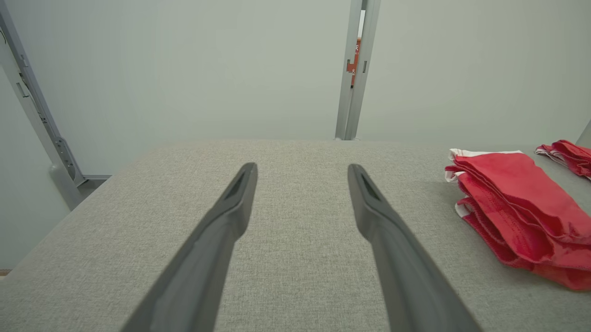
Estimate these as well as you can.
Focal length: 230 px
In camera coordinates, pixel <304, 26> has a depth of 64 centimeters.
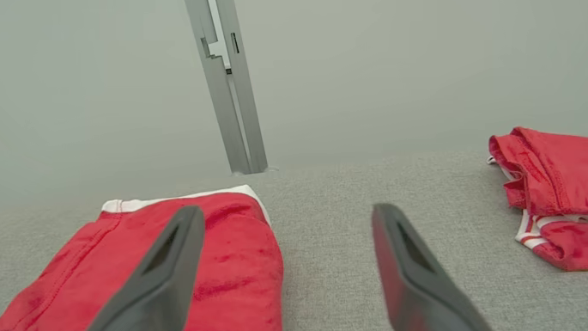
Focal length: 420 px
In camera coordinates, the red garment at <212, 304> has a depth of 25 centimeters.
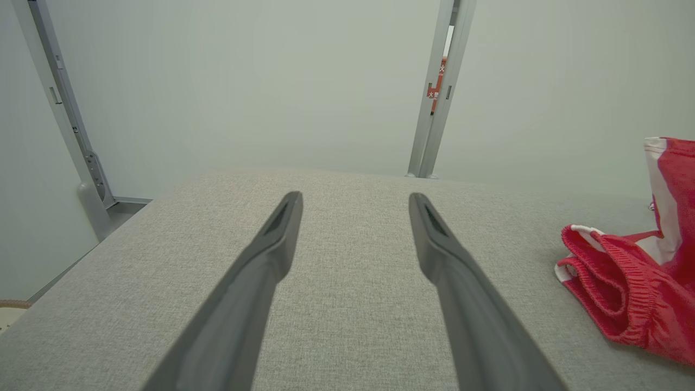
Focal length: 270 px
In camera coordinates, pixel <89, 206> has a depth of 62 centimeters.
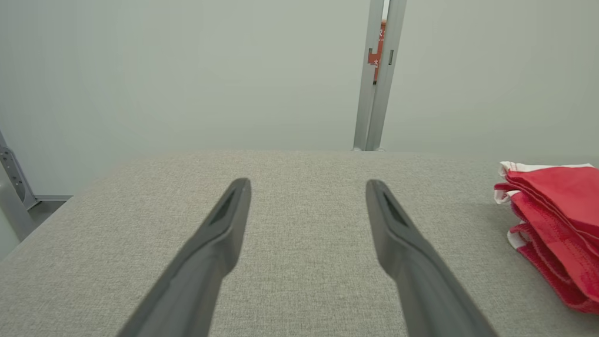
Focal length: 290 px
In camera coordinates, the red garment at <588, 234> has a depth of 21 centimeters.
